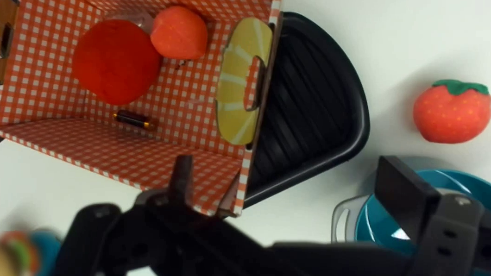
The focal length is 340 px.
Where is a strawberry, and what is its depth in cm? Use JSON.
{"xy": [452, 113], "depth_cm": 26.7}
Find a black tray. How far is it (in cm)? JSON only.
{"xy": [313, 108], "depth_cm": 34.5}
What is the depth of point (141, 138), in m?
0.36
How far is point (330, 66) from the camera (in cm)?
32.0
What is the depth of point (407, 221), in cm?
13.3
